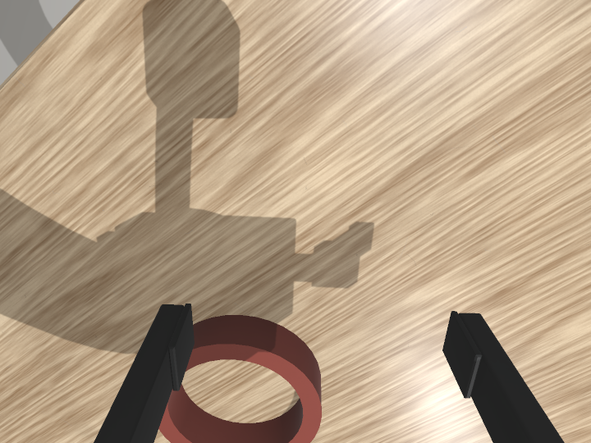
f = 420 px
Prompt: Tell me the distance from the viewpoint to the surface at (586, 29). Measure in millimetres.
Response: 170 mm

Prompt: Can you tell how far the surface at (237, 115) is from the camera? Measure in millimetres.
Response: 190 mm

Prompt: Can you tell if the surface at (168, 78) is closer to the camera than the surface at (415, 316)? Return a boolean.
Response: true

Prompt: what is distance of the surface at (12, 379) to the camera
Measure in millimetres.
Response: 264 mm

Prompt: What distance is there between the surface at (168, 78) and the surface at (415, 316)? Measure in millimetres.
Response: 174 mm

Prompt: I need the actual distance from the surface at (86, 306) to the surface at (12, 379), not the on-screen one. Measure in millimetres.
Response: 83 mm

